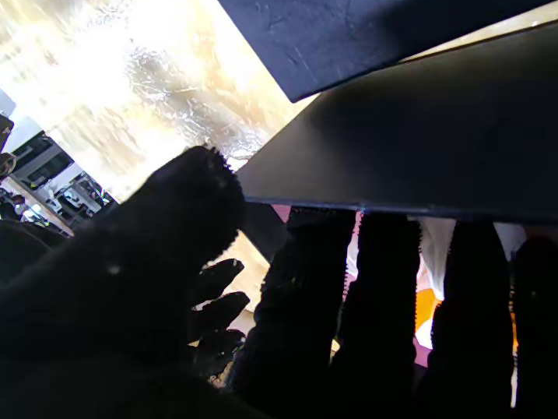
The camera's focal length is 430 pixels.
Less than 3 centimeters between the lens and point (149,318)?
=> nope
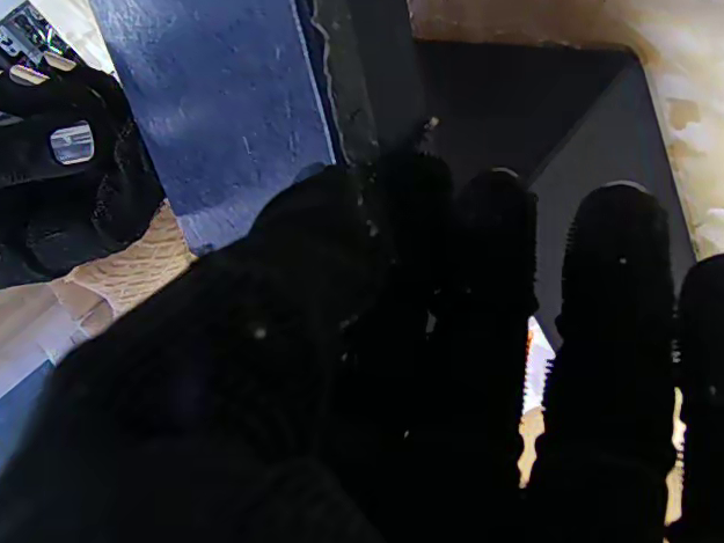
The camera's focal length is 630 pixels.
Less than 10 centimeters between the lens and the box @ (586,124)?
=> nope
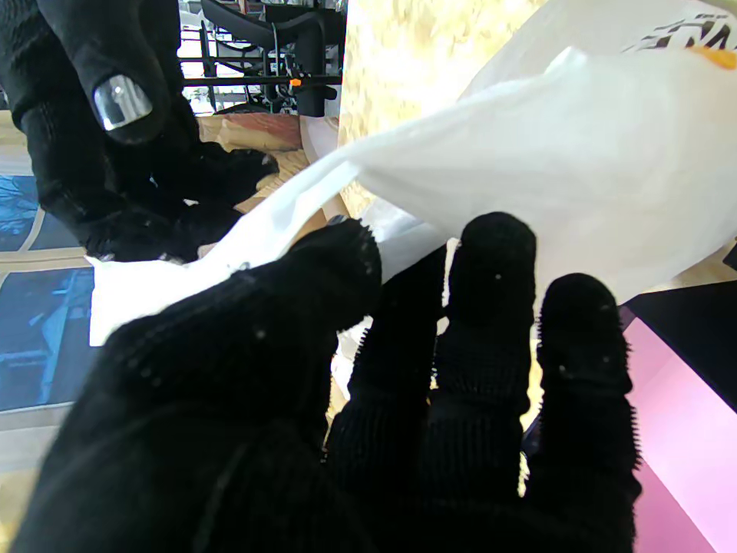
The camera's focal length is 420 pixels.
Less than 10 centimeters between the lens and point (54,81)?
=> nope
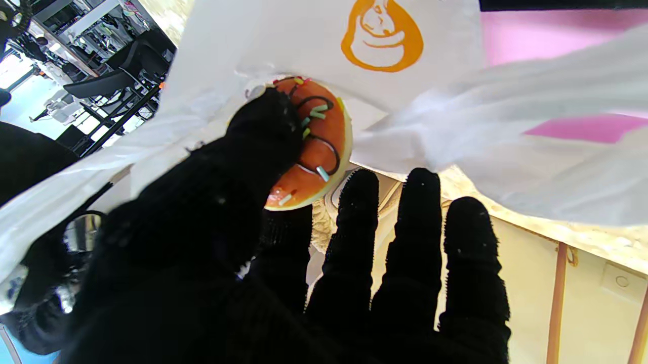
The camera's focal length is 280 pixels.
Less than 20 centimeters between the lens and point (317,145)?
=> yep
